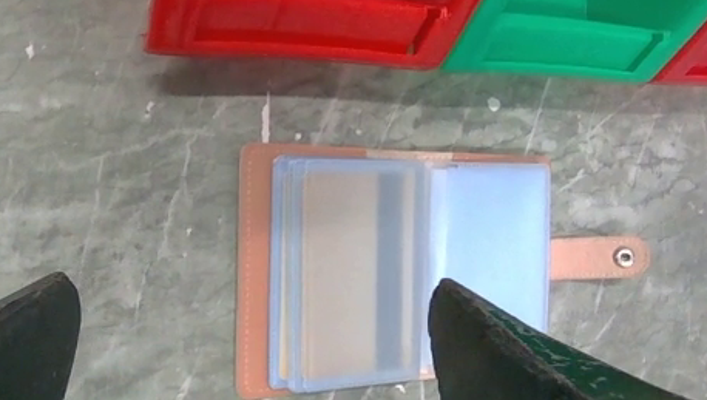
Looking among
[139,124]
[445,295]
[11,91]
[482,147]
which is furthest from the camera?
[482,147]

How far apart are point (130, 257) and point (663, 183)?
294 mm

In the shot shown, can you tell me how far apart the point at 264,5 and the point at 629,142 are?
0.235 m

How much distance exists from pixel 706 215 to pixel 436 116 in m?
0.195

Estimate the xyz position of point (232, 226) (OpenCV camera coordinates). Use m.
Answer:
(-0.050, 0.011, 0.268)

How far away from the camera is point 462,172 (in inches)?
12.21

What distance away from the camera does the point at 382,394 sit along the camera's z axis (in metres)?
0.305

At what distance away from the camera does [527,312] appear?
1.049 ft

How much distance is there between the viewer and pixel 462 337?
128mm

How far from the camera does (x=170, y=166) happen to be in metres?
0.255

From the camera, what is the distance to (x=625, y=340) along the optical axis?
0.379m

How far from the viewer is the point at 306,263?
278mm

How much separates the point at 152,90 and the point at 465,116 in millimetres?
149

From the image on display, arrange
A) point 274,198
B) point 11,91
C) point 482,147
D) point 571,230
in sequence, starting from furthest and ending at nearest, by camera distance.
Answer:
point 571,230, point 482,147, point 274,198, point 11,91

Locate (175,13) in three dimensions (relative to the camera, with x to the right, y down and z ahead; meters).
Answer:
(-0.058, -0.060, 0.211)

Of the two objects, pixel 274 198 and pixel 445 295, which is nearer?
pixel 445 295

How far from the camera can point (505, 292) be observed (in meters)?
0.317

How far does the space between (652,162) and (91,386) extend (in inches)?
12.30

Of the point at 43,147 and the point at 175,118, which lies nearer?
the point at 43,147

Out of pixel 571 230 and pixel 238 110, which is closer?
pixel 238 110

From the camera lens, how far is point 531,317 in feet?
1.051

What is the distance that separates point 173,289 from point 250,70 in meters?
0.094

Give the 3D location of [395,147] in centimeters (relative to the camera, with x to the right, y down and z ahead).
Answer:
(1.8, -2.4, 30.7)
